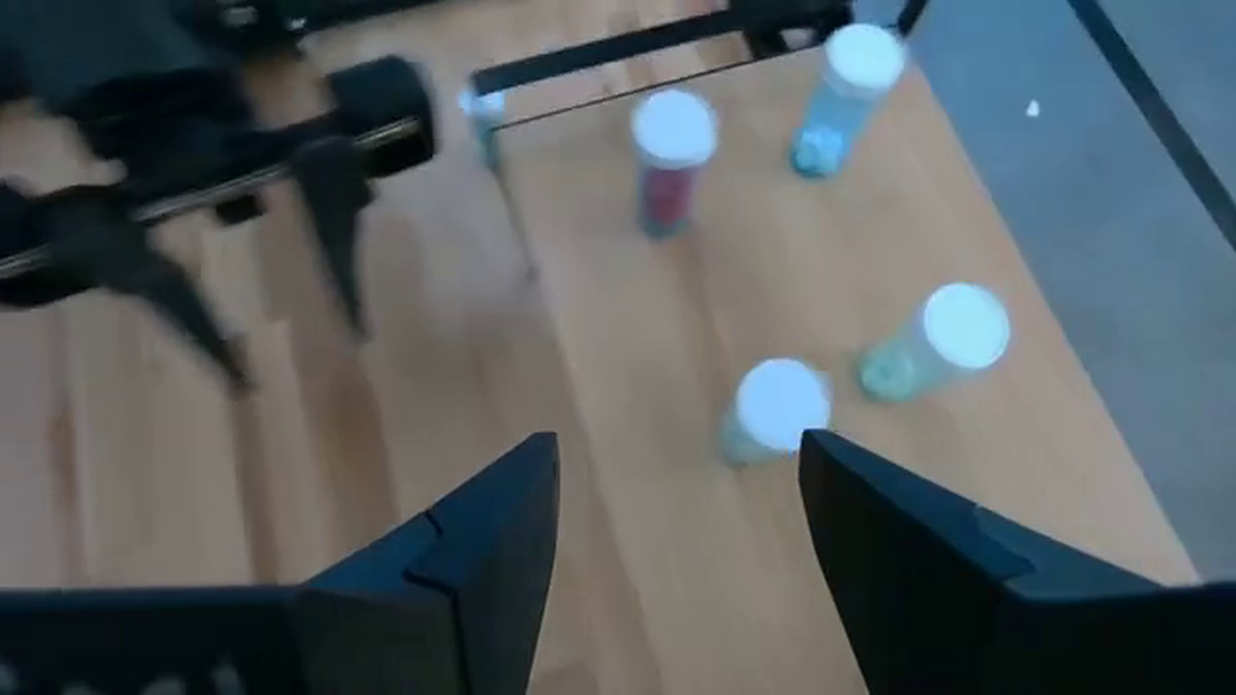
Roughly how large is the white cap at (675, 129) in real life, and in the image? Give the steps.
Actual size ≈ 2.7 cm
Opposite edges: (632, 129), (715, 129)
Size in the image = 715 - 632 = 83 px
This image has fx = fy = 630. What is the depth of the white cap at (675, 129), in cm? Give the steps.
Distance from the camera = focal length * actual size / size in the image = 630 * 2.7 / 83 = 20.5 cm
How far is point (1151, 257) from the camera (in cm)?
131.7
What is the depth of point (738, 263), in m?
0.25
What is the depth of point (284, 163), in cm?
25.9
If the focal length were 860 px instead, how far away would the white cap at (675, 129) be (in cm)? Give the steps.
Distance from the camera = focal length * actual size / size in the image = 860 * 2.7 / 83 = 28.0 cm
